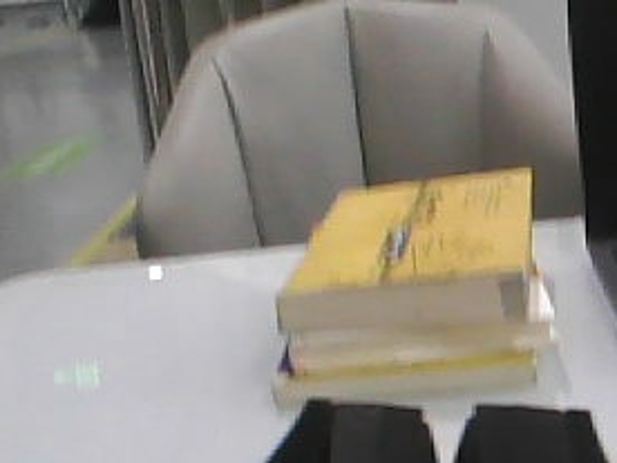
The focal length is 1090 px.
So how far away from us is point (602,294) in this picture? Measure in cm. It's roughly 73.7 centimetres from the lens.
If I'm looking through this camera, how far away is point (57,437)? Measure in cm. Roughly 64.9 centimetres from the viewpoint.
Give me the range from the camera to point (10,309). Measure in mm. Point (10,309) sits about 878 millimetres away.
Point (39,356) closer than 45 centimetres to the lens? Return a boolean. False
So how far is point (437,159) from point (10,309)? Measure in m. About 0.484 metres apart.
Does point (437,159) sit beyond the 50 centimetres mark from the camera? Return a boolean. True
